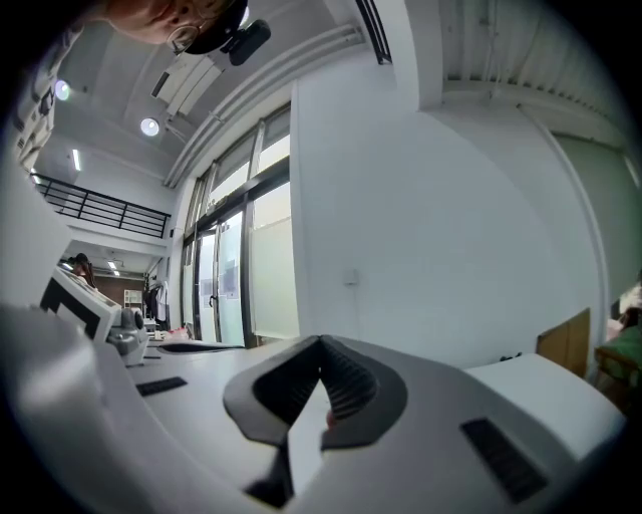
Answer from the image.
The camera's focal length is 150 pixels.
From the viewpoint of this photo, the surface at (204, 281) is 2087 mm away.
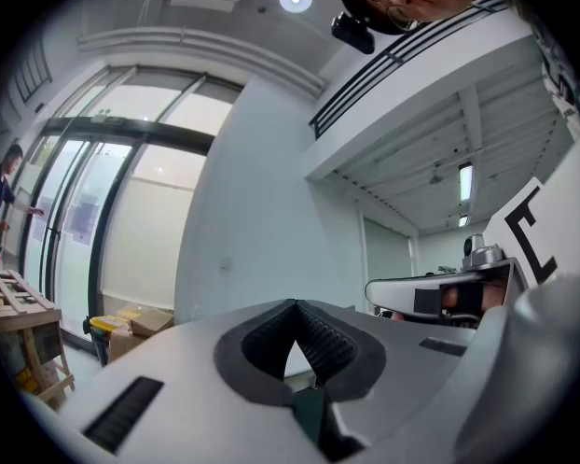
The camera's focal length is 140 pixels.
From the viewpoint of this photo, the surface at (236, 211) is 1191 mm away.
